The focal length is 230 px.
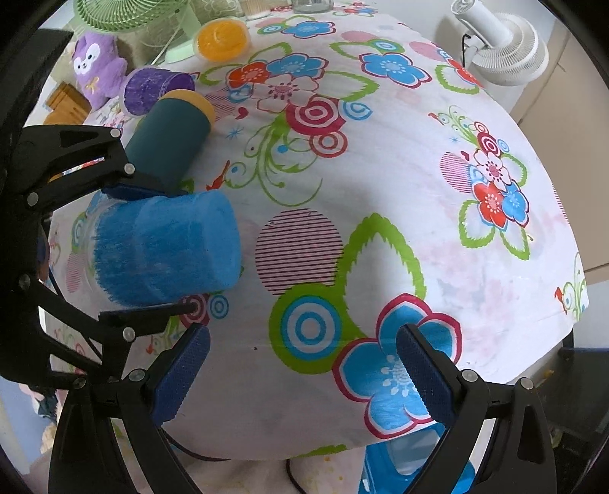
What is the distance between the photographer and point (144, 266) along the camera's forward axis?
9.1cm

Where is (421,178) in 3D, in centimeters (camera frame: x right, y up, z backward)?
(8.8, 6.0, -15.1)

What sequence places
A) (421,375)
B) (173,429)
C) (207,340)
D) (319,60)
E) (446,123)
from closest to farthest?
(421,375)
(207,340)
(173,429)
(446,123)
(319,60)

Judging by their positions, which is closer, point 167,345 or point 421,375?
point 421,375

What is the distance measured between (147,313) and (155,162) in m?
0.116

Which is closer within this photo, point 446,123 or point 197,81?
point 446,123

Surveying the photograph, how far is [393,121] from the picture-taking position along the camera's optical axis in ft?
0.541

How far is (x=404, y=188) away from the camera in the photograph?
151 millimetres

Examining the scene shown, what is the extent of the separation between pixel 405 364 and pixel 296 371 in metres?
0.068

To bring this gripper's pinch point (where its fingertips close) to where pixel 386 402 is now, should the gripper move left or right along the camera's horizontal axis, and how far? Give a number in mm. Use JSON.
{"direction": "right", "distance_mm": 52}

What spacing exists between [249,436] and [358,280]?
135 millimetres

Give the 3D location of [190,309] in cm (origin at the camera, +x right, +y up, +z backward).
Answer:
(-6.8, -3.0, -12.8)

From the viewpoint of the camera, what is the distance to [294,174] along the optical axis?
166 mm

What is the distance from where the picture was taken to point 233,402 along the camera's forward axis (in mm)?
136

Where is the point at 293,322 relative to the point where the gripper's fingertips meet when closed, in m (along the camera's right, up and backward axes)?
(-0.007, -0.002, -0.014)

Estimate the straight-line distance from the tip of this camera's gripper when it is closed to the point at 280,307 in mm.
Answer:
24

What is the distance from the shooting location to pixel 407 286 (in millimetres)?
137

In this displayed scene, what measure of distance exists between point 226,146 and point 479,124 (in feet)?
0.812

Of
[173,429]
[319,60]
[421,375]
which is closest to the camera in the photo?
[421,375]

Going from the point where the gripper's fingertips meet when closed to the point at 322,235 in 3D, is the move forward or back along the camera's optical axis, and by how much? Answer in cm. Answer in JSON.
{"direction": "forward", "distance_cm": 2.4}

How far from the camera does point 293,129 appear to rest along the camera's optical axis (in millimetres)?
177

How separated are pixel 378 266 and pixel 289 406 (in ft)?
0.353

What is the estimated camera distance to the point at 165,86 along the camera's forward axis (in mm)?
165

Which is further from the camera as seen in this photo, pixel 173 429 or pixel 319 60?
pixel 319 60

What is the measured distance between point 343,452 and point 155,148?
26.0 centimetres

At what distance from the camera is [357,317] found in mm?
138

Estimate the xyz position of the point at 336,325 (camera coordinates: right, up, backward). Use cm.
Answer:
(2.0, -4.0, -13.9)
